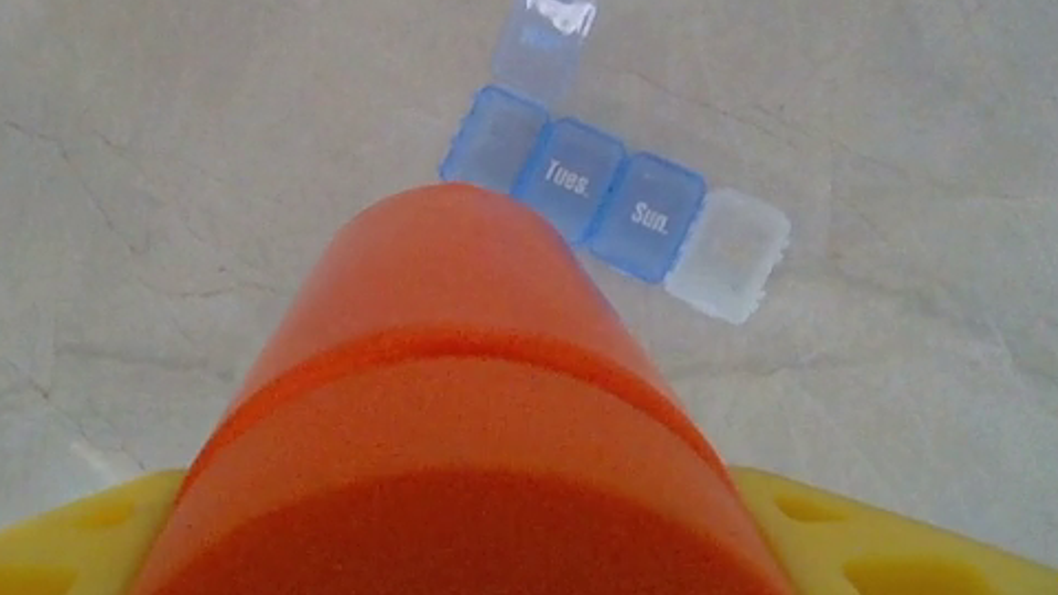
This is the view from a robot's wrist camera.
Does the blue box @ (655, 199) have a width smaller than 0.014 m? No.
When the orange cap @ (455, 512) is the comparison point, does the blue box @ (655, 199) sit closer to the camera or farther from it? Farther.
in the frame, does the blue box @ (655, 199) sit left or right of the orange cap @ (455, 512)? Right.
